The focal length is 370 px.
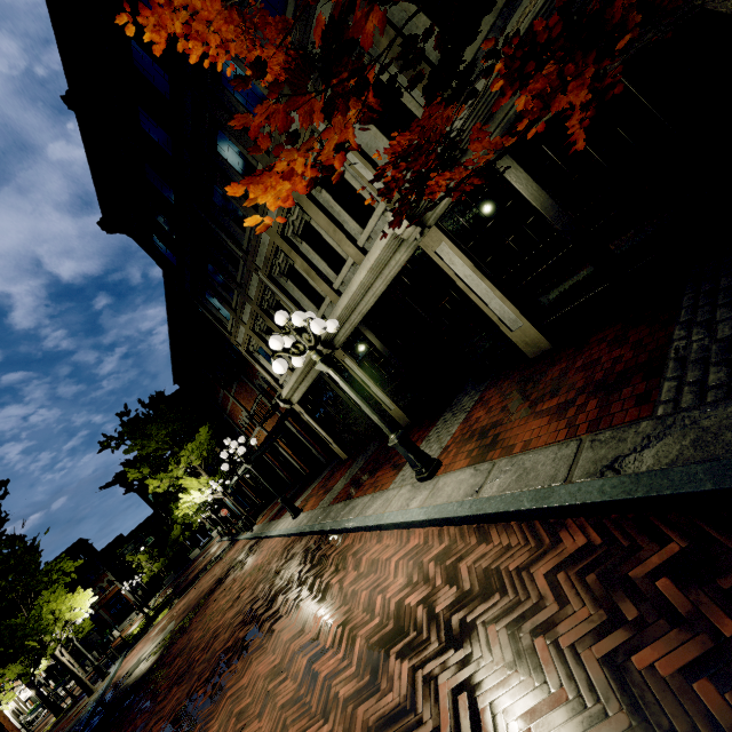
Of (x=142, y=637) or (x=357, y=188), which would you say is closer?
(x=357, y=188)

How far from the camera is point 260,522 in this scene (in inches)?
827

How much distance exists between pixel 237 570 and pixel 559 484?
14847 millimetres

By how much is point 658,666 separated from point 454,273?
591 cm

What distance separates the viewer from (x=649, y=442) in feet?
9.53

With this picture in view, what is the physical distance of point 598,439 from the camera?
3.41 metres

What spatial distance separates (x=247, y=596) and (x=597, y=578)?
982 centimetres

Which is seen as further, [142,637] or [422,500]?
[142,637]

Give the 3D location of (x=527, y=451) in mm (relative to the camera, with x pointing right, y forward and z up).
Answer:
(1874, 4238, -987)

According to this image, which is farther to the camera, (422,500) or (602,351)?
(422,500)

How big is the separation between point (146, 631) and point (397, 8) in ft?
99.1

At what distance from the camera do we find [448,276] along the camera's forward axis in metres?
7.04

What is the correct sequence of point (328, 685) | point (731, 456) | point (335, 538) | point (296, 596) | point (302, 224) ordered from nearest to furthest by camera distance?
point (731, 456) → point (328, 685) → point (296, 596) → point (335, 538) → point (302, 224)

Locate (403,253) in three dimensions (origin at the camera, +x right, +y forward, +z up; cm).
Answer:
(73, 723, 223)

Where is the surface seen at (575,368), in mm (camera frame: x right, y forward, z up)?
(2899, 5055, -39)

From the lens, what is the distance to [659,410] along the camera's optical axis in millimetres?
3105

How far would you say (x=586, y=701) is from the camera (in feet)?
6.49

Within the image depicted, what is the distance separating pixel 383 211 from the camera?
7.12m

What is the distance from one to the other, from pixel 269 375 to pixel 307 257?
677 centimetres

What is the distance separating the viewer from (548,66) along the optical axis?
7.15 ft

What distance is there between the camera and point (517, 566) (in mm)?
3145

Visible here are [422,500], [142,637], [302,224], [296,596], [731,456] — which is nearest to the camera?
[731,456]

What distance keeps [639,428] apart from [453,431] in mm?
3924
